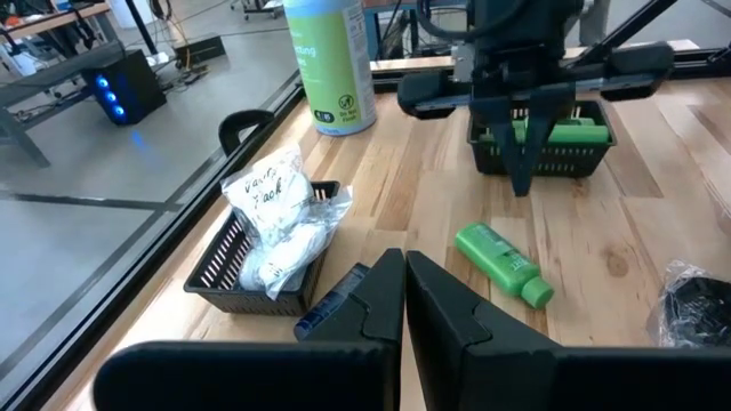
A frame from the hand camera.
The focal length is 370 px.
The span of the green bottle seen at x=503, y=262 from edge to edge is 0.039 meters.
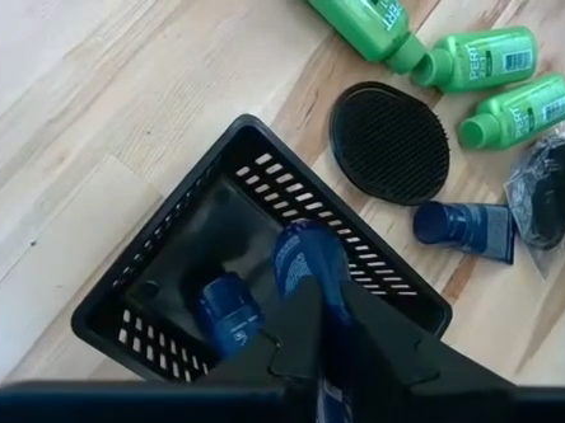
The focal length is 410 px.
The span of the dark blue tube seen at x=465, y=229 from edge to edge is 0.033 meters.
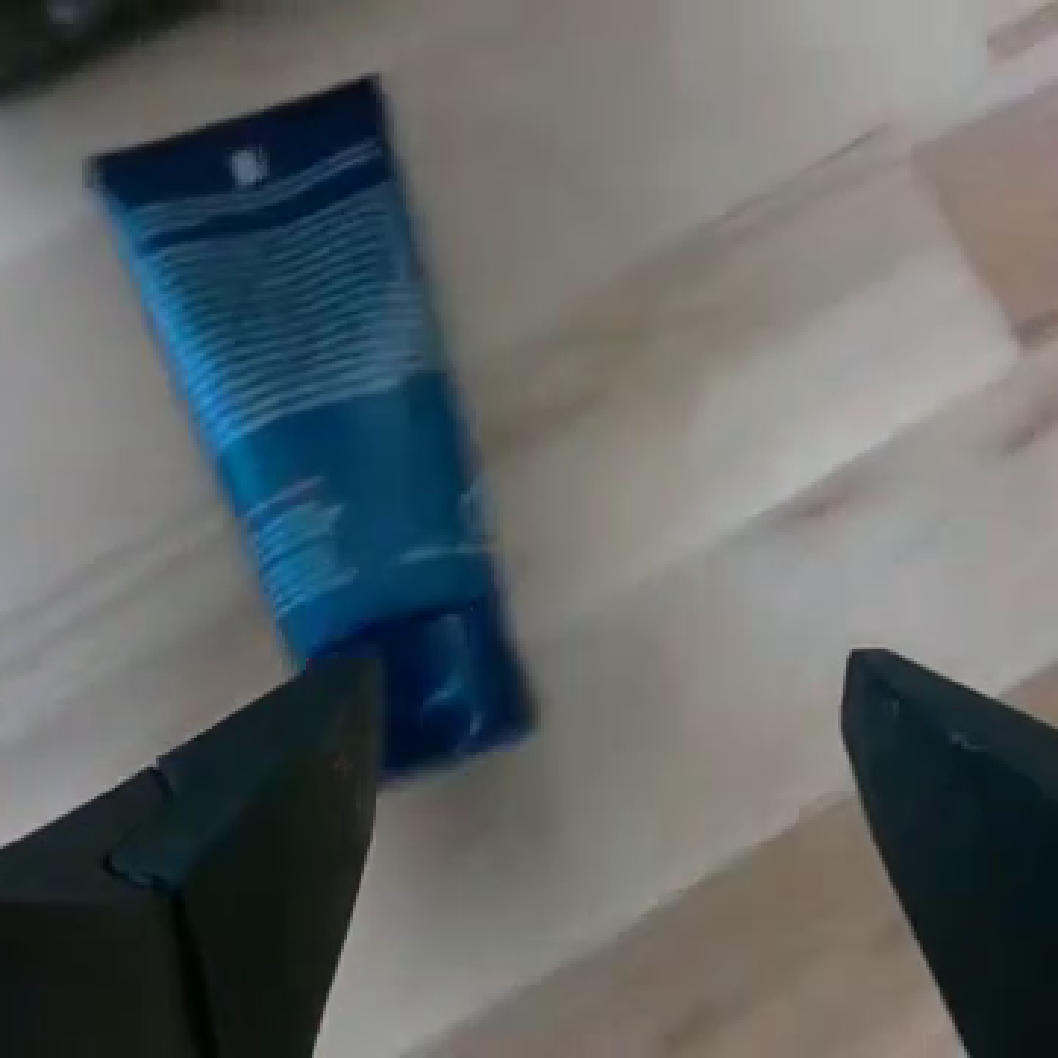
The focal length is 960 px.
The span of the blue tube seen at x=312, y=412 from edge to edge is 0.034 meters.
